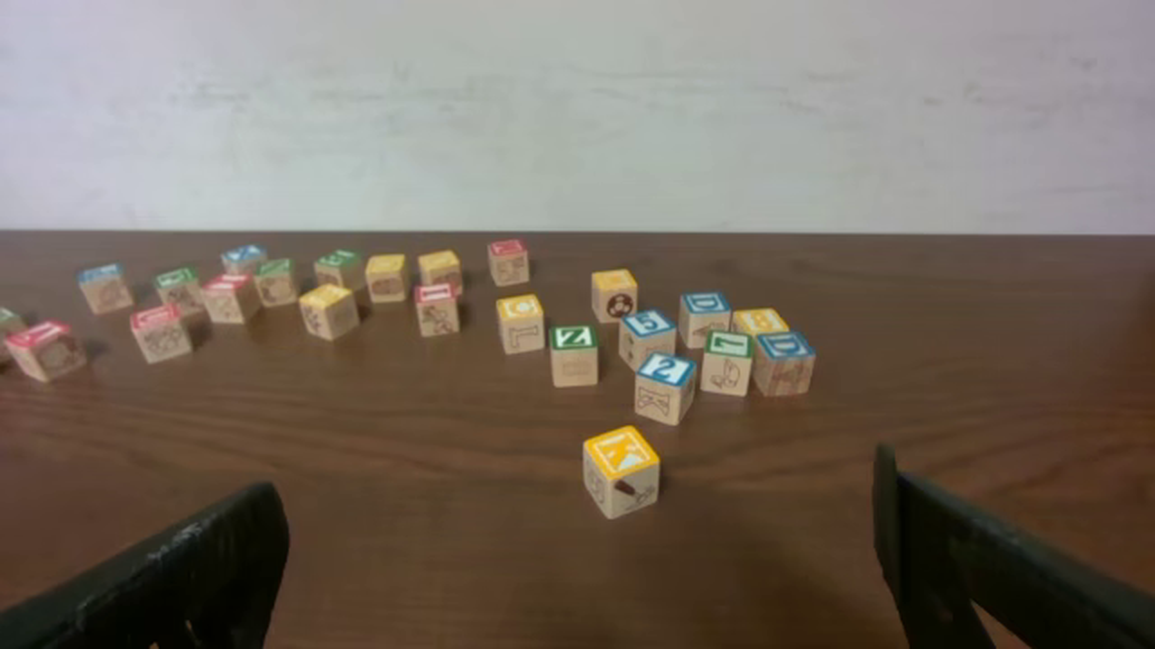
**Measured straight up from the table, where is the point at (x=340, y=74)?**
about 16.3 centimeters

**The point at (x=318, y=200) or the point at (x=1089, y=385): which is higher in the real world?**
the point at (x=318, y=200)

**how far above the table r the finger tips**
about 16.6 centimeters

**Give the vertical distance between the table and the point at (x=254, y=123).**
about 11.9 centimeters

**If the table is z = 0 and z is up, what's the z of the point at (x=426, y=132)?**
about 10.8 centimeters

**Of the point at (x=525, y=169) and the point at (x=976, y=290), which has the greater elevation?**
the point at (x=525, y=169)

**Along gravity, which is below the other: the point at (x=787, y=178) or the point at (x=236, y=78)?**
the point at (x=787, y=178)

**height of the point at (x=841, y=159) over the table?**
about 7.7 centimeters

